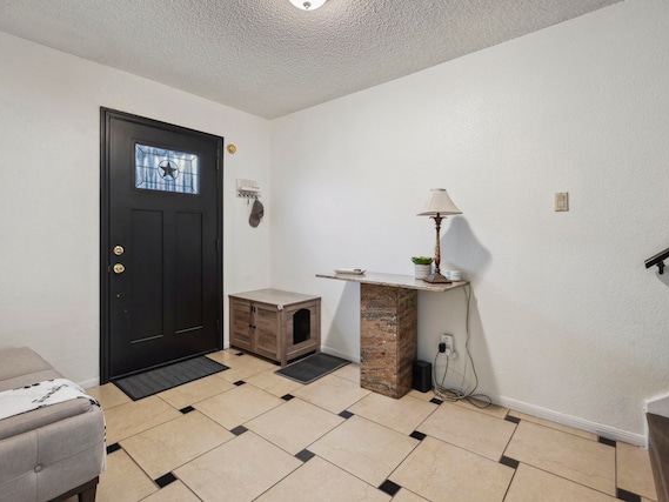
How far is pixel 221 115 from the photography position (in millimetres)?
3732

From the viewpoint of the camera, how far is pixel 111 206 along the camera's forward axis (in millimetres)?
2953

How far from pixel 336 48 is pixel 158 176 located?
201 centimetres

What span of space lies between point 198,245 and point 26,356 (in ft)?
5.39

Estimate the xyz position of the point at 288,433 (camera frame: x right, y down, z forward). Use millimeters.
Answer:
(-300, 1192, 2231)

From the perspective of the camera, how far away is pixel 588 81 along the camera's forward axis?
2219mm

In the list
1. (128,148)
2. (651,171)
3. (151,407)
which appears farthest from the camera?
(128,148)

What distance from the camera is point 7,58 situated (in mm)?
2429

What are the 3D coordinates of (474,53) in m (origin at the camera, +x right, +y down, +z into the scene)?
(1.09, -1.54, 2.66)

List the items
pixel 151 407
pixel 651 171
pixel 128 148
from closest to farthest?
pixel 651 171, pixel 151 407, pixel 128 148

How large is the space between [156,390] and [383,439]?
74.5 inches

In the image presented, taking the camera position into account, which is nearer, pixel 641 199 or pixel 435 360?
pixel 641 199

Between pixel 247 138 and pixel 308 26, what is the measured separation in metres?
1.89

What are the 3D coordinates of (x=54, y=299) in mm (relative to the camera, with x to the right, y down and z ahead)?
(-2207, 380, 2680)

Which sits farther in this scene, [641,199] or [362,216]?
[362,216]

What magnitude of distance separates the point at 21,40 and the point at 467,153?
343 centimetres

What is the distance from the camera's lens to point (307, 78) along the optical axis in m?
3.09

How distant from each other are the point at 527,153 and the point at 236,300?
10.0 feet

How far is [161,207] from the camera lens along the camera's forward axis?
129 inches

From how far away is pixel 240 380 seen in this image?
9.97ft

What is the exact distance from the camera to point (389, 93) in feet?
10.3

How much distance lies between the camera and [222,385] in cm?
294
